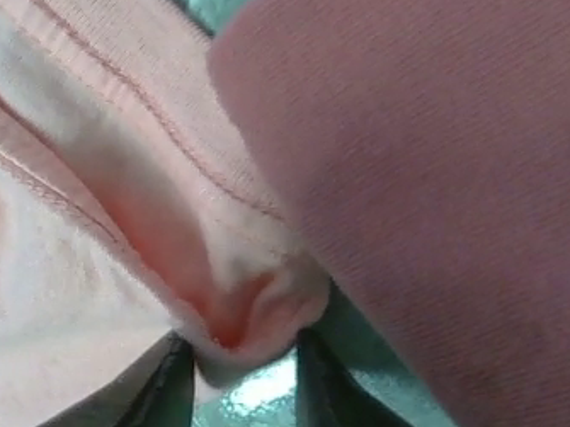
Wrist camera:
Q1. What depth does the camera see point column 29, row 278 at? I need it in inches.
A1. Point column 29, row 278 sits about 6.1 in away.

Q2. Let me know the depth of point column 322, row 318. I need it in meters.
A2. The depth is 0.144 m.

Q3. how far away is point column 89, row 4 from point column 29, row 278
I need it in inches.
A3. About 2.5 in apart.

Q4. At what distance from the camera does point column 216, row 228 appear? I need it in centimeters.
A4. I'd say 13.4 cm.

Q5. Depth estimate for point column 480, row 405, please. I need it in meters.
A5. 0.079 m or so.

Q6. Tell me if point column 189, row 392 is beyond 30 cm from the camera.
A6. no

